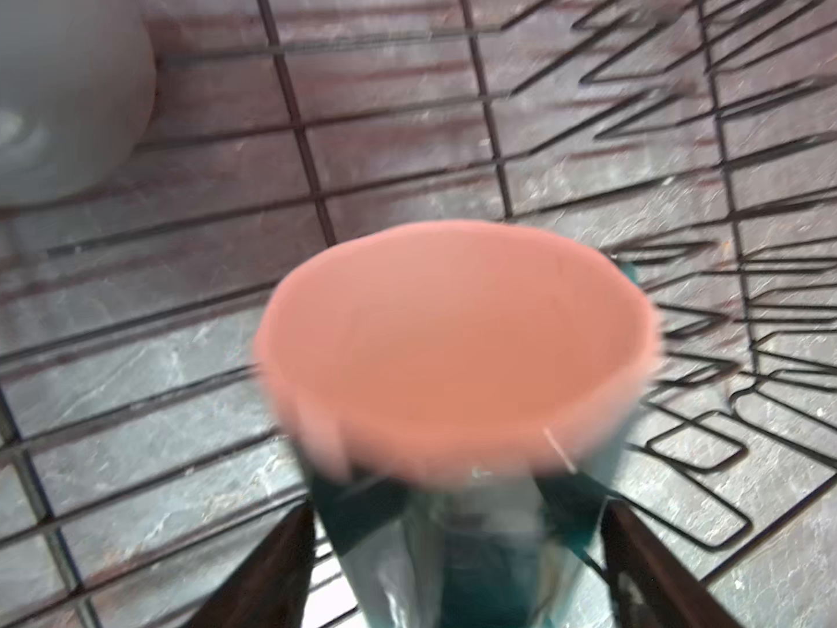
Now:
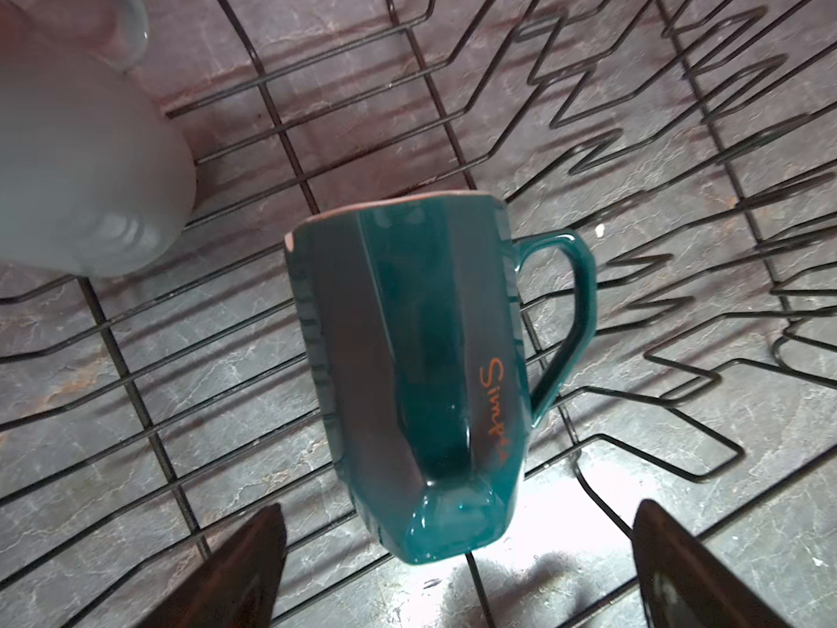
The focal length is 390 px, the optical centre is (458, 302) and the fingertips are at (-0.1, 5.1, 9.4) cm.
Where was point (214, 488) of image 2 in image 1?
[128, 513]
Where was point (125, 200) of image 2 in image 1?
[44, 105]
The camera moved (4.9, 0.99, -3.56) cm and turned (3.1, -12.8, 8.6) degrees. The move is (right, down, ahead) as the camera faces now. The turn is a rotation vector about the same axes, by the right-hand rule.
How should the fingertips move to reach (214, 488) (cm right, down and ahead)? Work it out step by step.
Match in image 1: (128, 513)
Lens distortion: small
With the camera's turn undone = (128, 513) rotated by (-3.1, 12.8, -8.6) degrees = (279, 546)
Disparity in x = 279 - 214 = 65 px
Pixels from centre = 279 - 458 = -179 px
Depth = (focal length * move right - pixels from centre * move ahead) / disparity = (390 * 4.9 - (-179) * (-3.56)) / 65 = (1911 - 637.24) / 65 = 1273.76 / 65 = 19.6 cm
Right of the camera ~ -12.3 cm
Down from the camera ~ 8.7 cm
Offset = (right, down, depth) - fingertips = (-12.3, 8.7, 19.6) - (-0.1, 5.1, 9.4) = (-12.2, 3.6, 10.2) cm
Between the fingers? no
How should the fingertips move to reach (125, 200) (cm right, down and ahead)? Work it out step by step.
Match in image 1: (44, 105)
Lens distortion: small
With the camera's turn undone = (44, 105) rotated by (-3.1, 12.8, -8.6) degrees = (184, 208)
Disparity in x = 184 - 125 = 59 px
Pixels from centre = 184 - 458 = -274 px
Depth = (focal length * move right - pixels from centre * move ahead) / disparity = (390 * 4.9 - (-274) * (-3.56)) / 59 = (1911 - 975.44) / 59 = 935.56 / 59 = 15.9 cm
Right of the camera ~ -13.6 cm
Down from the camera ~ -3.9 cm
Offset = (right, down, depth) - fingertips = (-13.6, -3.9, 15.9) - (-0.1, 5.1, 9.4) = (-13.5, -9.0, 6.5) cm
Between the fingers? no
